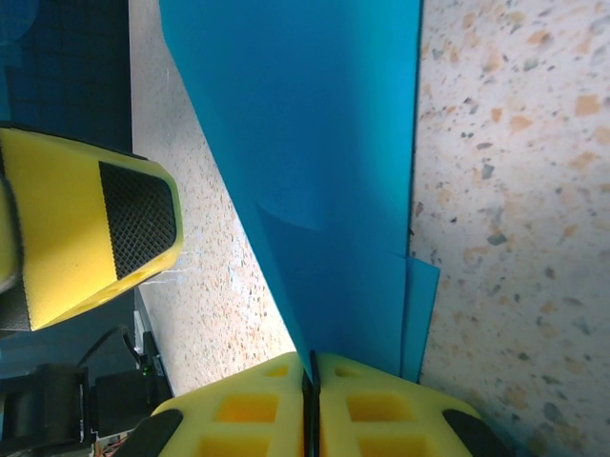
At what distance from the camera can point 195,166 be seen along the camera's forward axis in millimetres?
244

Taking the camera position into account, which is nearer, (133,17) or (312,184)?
(312,184)

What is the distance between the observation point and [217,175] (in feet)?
0.664

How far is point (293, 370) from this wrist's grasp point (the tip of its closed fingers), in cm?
1.7

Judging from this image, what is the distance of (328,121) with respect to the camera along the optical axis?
0.092 meters

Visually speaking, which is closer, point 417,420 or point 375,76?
point 417,420

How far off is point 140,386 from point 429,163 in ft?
1.421

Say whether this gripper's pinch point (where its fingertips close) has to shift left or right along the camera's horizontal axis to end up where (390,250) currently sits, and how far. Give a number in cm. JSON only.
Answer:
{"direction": "right", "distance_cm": 1.7}

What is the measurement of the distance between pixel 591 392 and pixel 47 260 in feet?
0.390

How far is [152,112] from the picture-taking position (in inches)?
16.01

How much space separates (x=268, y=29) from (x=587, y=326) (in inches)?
3.68

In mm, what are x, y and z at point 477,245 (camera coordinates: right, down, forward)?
(31, 2, 66)

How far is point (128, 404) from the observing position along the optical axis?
0.394 metres

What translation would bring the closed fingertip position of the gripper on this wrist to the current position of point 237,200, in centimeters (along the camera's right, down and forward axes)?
(-2.0, -4.3, 1.0)

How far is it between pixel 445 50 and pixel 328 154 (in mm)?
34

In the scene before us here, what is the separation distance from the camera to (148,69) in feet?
1.378

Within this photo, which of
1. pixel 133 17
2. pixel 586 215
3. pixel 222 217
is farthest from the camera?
pixel 133 17

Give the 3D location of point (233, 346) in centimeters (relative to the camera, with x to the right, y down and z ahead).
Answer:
(-3.7, 5.9, 19.2)

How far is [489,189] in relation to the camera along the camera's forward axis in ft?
0.210

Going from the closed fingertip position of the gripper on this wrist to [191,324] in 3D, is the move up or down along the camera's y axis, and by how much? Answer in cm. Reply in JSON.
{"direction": "down", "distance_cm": 3.5}

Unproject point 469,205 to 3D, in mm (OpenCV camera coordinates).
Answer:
(30, -5, 67)

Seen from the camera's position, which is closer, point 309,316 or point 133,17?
point 309,316

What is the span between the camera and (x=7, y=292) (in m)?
0.104

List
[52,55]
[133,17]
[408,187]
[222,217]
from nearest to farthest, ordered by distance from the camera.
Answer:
[408,187], [222,217], [133,17], [52,55]

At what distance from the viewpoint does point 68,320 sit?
2.156 feet

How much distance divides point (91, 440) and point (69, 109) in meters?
0.501

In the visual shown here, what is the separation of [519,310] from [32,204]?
11.4 centimetres
